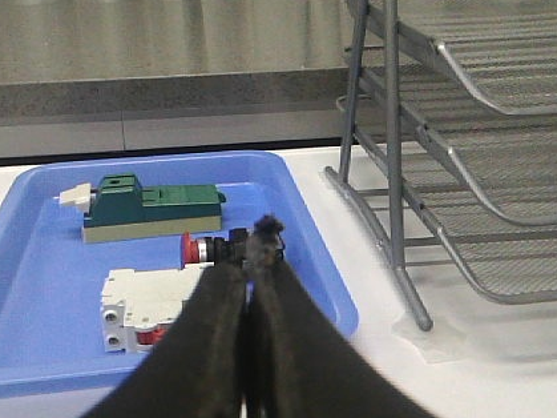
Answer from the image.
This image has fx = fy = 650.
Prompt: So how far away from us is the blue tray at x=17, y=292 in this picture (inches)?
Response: ~19.1 in.

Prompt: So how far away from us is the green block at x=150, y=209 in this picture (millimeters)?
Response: ~557 mm.

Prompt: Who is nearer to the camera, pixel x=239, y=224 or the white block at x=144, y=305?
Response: The white block at x=144, y=305.

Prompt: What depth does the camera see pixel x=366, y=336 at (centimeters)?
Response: ~45.5 cm.

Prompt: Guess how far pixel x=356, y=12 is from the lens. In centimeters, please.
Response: ~54.5 cm.

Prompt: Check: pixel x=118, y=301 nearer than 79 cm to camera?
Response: Yes.

